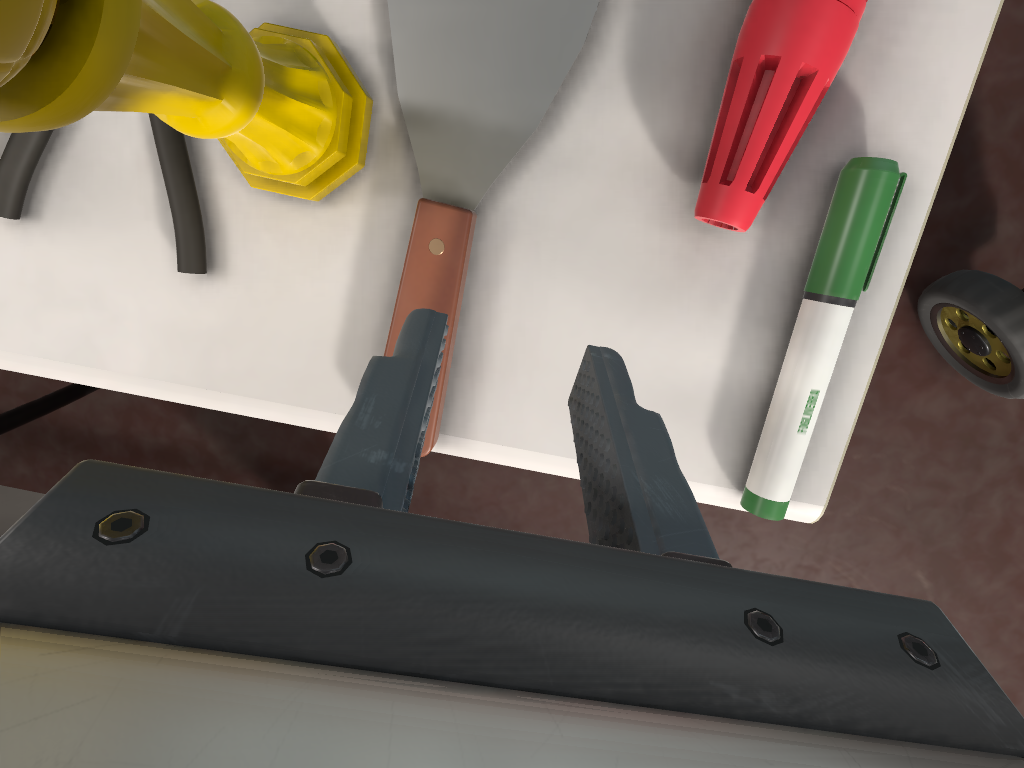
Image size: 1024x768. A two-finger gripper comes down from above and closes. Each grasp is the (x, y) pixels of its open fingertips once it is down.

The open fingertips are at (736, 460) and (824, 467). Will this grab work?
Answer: No

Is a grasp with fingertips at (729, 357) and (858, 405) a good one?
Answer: Yes

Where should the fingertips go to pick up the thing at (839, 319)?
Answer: [[754, 339], [854, 357]]

